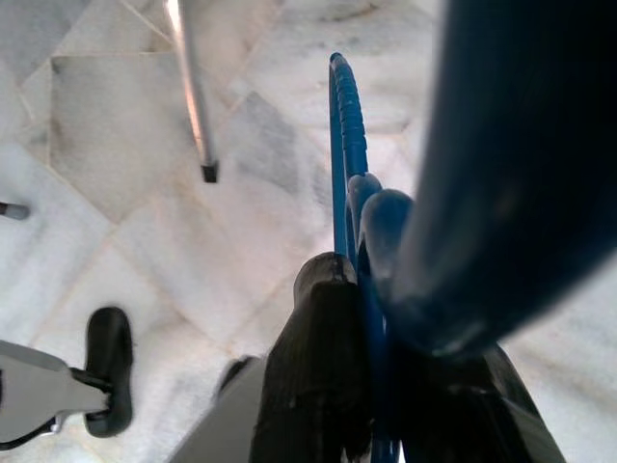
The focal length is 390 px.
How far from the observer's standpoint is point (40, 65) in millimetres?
711

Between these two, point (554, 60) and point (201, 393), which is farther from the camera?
point (201, 393)

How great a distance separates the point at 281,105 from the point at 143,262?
1.180ft

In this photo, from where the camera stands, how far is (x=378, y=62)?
27.66 inches

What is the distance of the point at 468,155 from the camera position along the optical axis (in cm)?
9.0

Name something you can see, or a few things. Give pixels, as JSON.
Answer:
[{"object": "blue hanger", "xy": [347, 144]}]

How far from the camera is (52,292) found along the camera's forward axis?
0.65m

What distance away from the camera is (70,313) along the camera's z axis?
647 millimetres

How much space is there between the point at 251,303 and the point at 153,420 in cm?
24.1

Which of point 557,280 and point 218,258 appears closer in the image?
point 557,280

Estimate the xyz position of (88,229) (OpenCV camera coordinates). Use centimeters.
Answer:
(-37.4, 0.4, 66.4)

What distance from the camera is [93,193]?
67.2 centimetres

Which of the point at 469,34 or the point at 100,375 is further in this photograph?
the point at 100,375

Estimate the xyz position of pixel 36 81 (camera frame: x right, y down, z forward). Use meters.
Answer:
(-0.493, -0.265, 0.707)

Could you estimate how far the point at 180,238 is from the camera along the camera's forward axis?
2.157ft

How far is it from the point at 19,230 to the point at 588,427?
0.99 metres

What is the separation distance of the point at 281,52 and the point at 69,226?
0.48 meters

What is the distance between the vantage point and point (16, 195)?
26.61 inches
